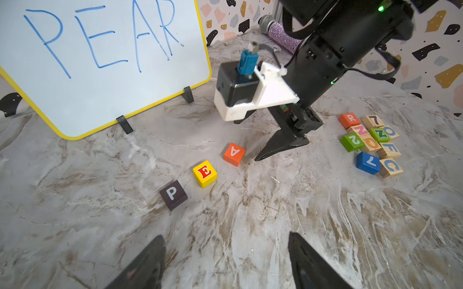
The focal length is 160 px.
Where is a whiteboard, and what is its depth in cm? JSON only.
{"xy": [95, 59], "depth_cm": 24.9}
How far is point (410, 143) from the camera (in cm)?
34.7
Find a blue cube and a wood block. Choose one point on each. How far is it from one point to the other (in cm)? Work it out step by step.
Blue cube: at (367, 160), depth: about 29.5 cm
Wood block: at (391, 169), depth: about 29.0 cm
Gap in the image plane: about 4.1 cm
Depth gap = 29.5 - 29.0 = 0.5 cm
Distance = sqrt(gap in the image plane^2 + depth gap^2) = sqrt(4.1^2 + 0.5^2) = 4.1 cm
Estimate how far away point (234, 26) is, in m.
0.566
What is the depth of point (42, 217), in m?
0.220
